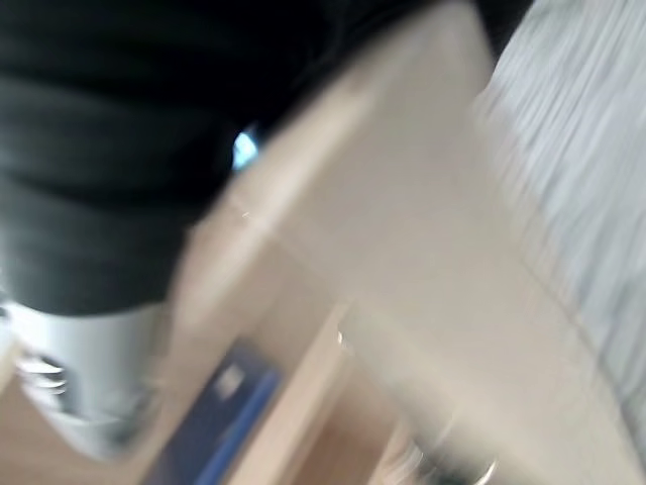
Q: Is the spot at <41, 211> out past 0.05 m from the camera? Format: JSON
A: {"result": true}
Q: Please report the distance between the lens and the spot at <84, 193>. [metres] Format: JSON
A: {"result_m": 0.084}
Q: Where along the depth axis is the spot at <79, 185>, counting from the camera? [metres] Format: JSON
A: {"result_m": 0.082}
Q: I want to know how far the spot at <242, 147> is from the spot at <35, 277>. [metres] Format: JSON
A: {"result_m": 0.074}
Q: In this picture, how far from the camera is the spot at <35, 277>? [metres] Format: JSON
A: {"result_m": 0.094}
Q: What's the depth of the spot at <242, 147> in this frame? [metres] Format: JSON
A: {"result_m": 0.097}
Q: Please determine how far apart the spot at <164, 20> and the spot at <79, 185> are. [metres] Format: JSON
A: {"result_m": 0.045}
